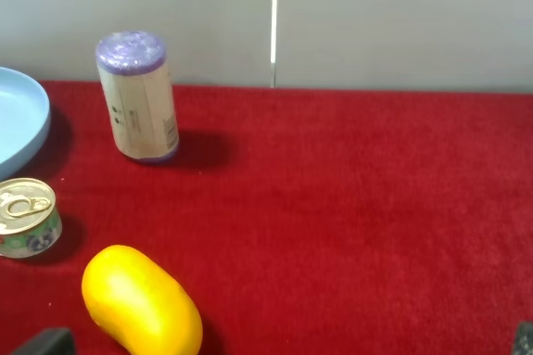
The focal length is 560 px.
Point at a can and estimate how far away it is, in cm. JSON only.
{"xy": [20, 221], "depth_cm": 46.3}
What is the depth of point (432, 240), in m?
0.51
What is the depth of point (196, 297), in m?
0.46
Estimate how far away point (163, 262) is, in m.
0.48
